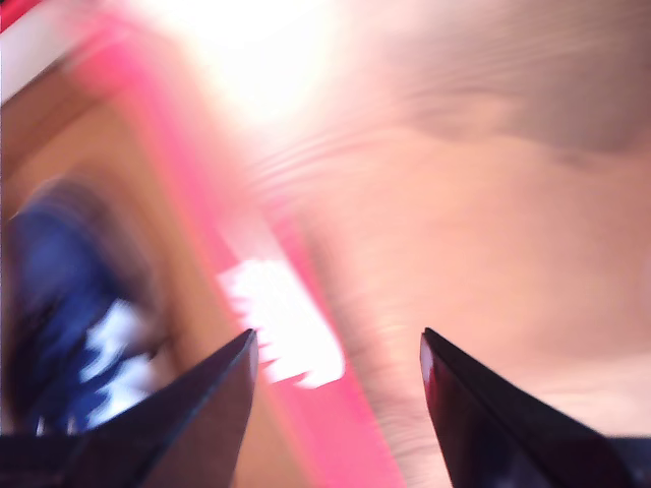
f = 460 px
viewer distance to the spot at pixel (x=238, y=405) = 111 mm
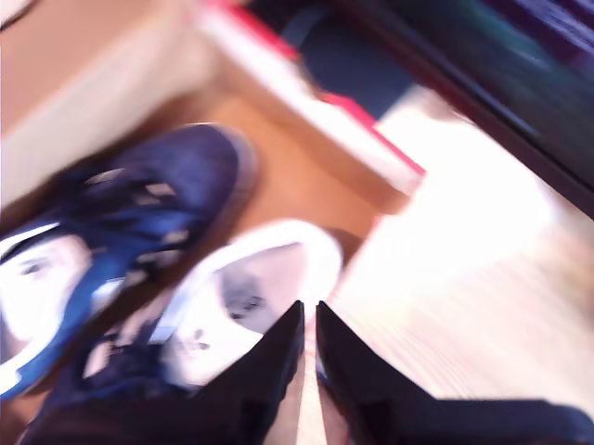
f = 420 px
viewer distance to the spot at pixel (x=248, y=341) = 262 mm
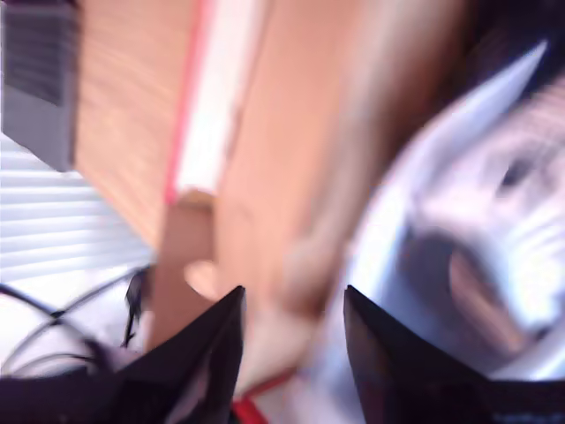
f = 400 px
viewer distance to the spot at pixel (x=184, y=397) = 78 mm
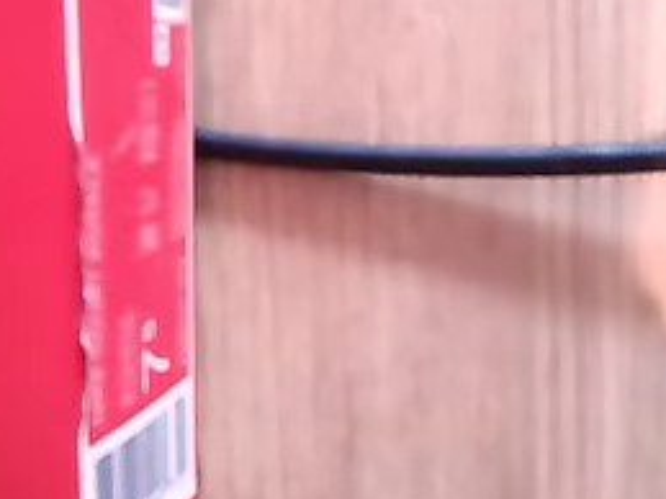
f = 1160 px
viewer distance to the spot at pixel (x=533, y=459) = 171 mm
